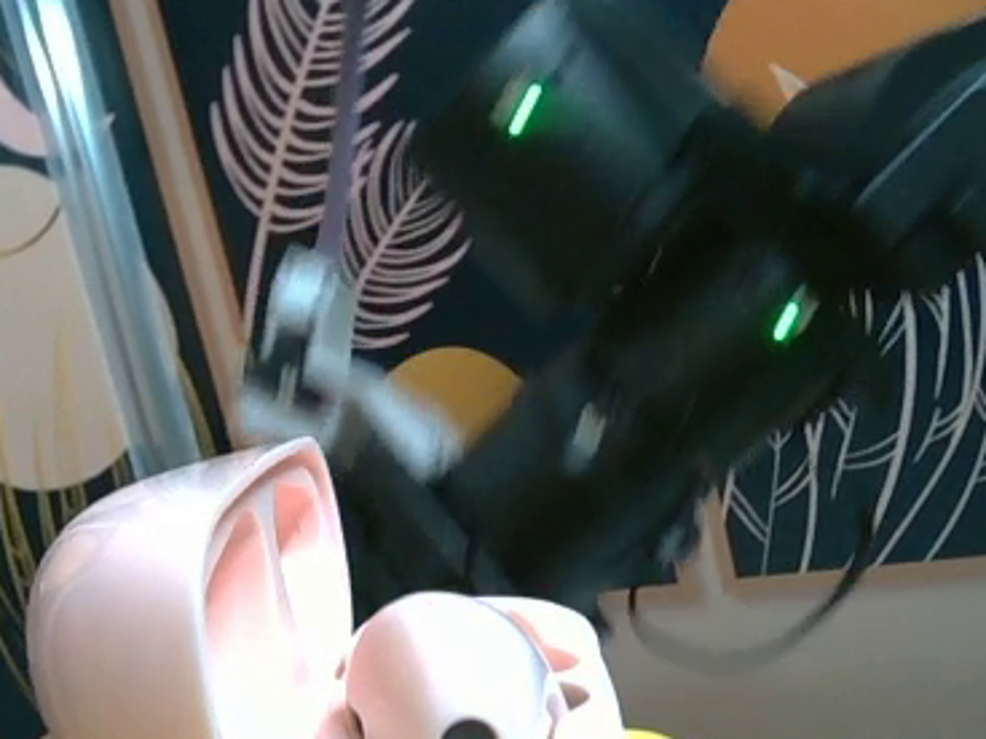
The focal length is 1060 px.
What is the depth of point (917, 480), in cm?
69.9
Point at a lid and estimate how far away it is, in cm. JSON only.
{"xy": [191, 598], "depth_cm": 6.3}
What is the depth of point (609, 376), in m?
0.270
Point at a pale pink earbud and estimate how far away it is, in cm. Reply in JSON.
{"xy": [454, 700], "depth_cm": 6.3}
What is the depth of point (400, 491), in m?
0.260
